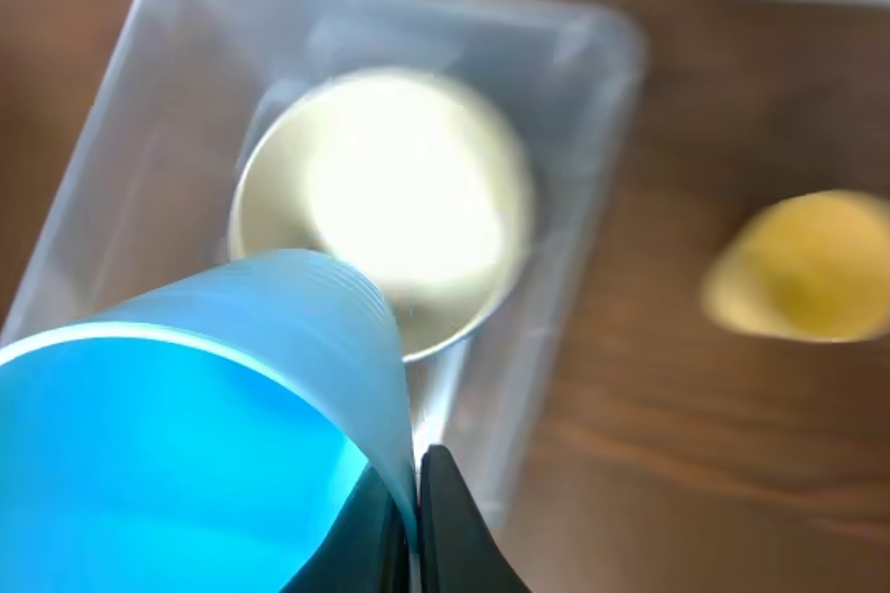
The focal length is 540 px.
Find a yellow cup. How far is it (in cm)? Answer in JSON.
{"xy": [815, 279], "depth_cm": 27.5}
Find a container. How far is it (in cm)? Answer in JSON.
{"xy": [218, 60], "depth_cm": 40.4}
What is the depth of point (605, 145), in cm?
37.3
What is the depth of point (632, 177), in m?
0.367
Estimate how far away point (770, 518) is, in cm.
32.5
